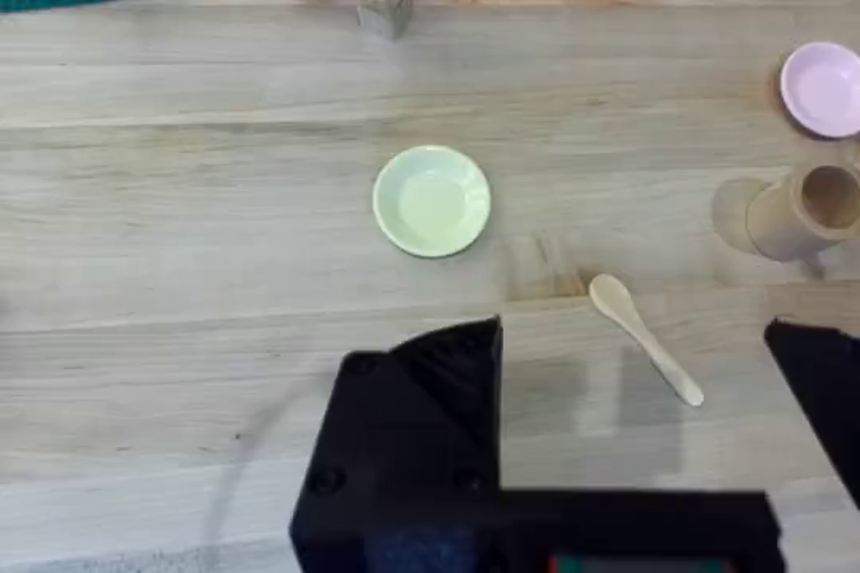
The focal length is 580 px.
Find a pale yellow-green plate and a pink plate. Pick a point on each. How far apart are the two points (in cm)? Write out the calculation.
Pale yellow-green plate: pixel (430, 201), depth: about 40.4 cm
Pink plate: pixel (830, 88), depth: about 45.4 cm
Difference across the image: about 32.2 cm
Depth difference = 45.4 - 40.4 = 5.0 cm
Distance = sqrt(difference across the image^2 + depth difference^2) = sqrt(32.2^2 + 5.0^2) = 32.6 cm
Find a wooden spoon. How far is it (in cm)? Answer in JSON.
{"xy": [644, 336], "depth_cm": 40.1}
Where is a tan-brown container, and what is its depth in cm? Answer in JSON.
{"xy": [813, 207], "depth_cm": 40.7}
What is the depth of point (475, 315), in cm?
39.5
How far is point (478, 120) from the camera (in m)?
0.424
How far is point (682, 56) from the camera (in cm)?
45.2
